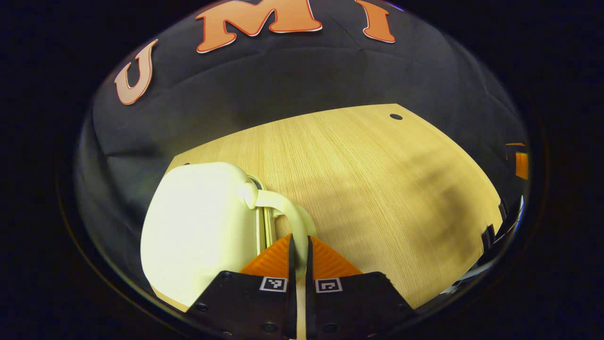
**Please report the distance between the lens and the spot at pixel <211, 139>. Round it.**
~21 inches

**Would you say the spot at pixel <197, 151> is behind the spot at pixel <304, 80>, depth-wise, from the camera's view?**
Yes

**Verify: the spot at pixel <392, 77> has smaller depth from the camera than the spot at pixel <222, 137>.**
Yes

**Find the distance between the spot at pixel <211, 139> and the spot at pixel <207, 112>. Round it.**
~6 inches

**checking depth order, the spot at pixel <188, 159> or the spot at pixel <207, 112> nearer the camera?**
The spot at pixel <207, 112>

**Calculate the distance from the spot at pixel <392, 77> to the spot at pixel <304, 80>. Round it.**
~13 inches

**I'd like to know the distance between the spot at pixel <222, 137> and the spot at pixel <197, 151>. Round it.**
~5 inches

